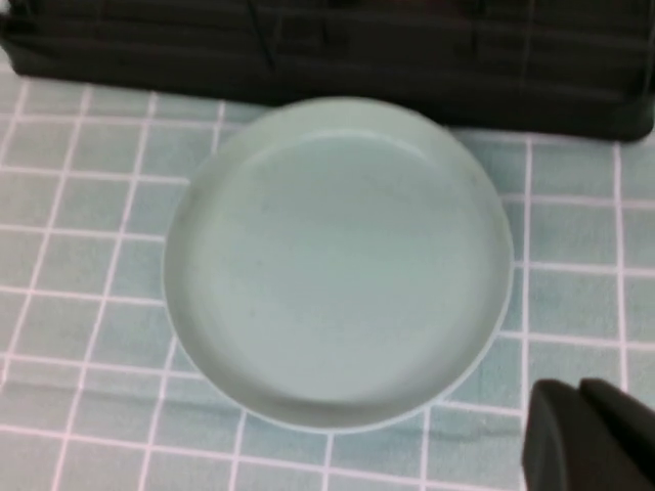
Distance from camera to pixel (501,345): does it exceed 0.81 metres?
No.
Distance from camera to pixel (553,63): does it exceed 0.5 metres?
No.
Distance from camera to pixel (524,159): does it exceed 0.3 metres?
Yes.
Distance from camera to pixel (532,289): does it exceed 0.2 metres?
Yes.
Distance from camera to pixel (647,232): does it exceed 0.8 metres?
No.
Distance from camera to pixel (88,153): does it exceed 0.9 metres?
No.
